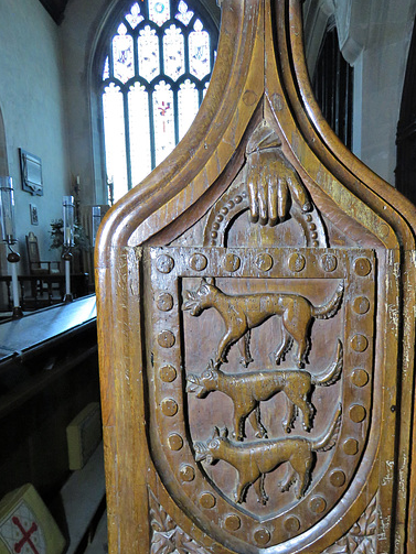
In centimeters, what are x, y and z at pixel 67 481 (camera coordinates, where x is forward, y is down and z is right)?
(180, 90, -61)

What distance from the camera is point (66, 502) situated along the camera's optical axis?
5.42 ft

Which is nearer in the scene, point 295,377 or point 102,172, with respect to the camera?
point 295,377

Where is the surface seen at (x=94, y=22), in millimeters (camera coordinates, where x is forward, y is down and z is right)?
(7815, -4488, -2007)

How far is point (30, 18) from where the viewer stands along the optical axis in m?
6.76

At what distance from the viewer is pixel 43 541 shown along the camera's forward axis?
4.25ft

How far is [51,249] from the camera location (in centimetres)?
714

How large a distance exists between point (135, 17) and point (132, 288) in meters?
8.95

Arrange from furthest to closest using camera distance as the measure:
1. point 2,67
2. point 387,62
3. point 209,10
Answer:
point 209,10
point 2,67
point 387,62

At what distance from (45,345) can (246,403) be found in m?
0.91

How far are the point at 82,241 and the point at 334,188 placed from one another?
7.05 meters

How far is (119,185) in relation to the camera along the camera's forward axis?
8140 mm

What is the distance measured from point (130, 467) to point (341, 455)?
0.29m

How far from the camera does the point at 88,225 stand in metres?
7.73

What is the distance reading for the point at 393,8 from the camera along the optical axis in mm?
2776

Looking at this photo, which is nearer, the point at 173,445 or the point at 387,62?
the point at 173,445

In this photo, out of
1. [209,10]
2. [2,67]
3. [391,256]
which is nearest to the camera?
[391,256]

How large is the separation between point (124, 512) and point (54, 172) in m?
7.61

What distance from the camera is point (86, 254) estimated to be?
7276 millimetres

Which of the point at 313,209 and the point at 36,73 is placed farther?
the point at 36,73

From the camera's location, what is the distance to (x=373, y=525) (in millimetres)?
570

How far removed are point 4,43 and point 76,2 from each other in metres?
2.48

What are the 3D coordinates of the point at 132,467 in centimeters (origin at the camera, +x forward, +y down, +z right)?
(58, 27, -11)
